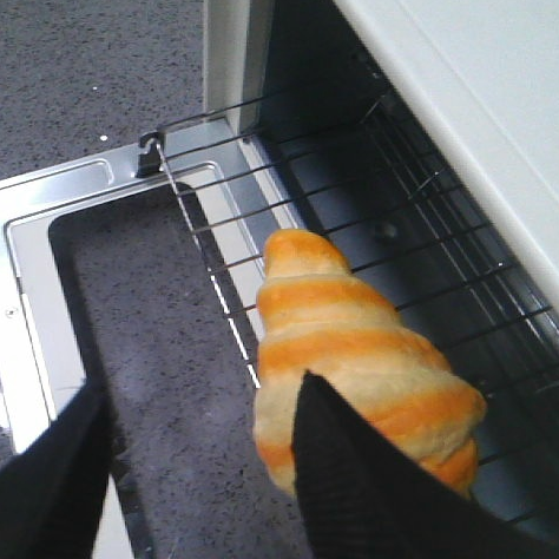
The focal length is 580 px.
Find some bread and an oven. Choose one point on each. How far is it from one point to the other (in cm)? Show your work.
Bread: at (331, 328), depth ≈ 20.9 cm
Oven: at (355, 123), depth ≈ 36.6 cm
Offset in the image plane ≈ 12.2 cm
Depth offset = 36.6 - 20.9 = 15.7 cm
Total distance = sqrt(offset in the image plane^2 + depth offset^2) = sqrt(12.2^2 + 15.7^2) = 19.9 cm
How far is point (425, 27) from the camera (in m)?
0.158
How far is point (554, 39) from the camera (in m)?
0.157
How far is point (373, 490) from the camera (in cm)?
7.5
